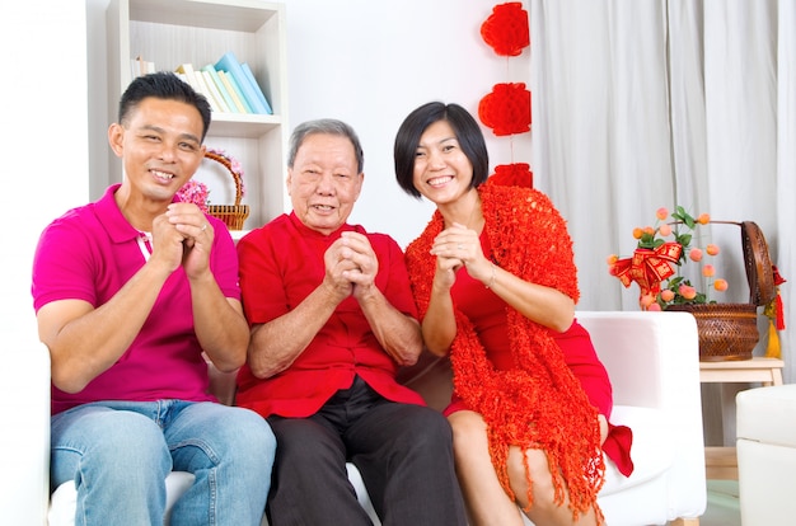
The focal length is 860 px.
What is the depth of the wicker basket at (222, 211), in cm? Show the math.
Opposite edges: (226, 156), (231, 230)
Physical span ~ 31.3 cm
Span in pixels = sqrt((231 - 226)**2 + (230 - 156)**2) = 74 px
Distance from the camera = focal length * physical span / span in pixels = 860 * 31.3 / 74 = 363.8 cm
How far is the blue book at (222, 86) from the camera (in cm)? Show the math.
Opposite edges: (206, 65), (237, 112)
Physical span ~ 23.1 cm
Span in pixels = sqrt((237 - 206)**2 + (112 - 65)**2) = 56 px
Distance from the camera = focal length * physical span / span in pixels = 860 * 23.1 / 56 = 354.8 cm
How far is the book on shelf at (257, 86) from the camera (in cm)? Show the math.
Opposite edges: (242, 62), (270, 114)
Physical span ~ 24.5 cm
Span in pixels = sqrt((270 - 242)**2 + (114 - 62)**2) = 59 px
Distance from the camera = focal length * physical span / span in pixels = 860 * 24.5 / 59 = 357.1 cm
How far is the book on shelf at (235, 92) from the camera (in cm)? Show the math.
Opposite edges: (223, 70), (247, 114)
Physical span ~ 20.7 cm
Span in pixels = sqrt((247 - 223)**2 + (114 - 70)**2) = 50 px
Distance from the camera = focal length * physical span / span in pixels = 860 * 20.7 / 50 = 356.0 cm
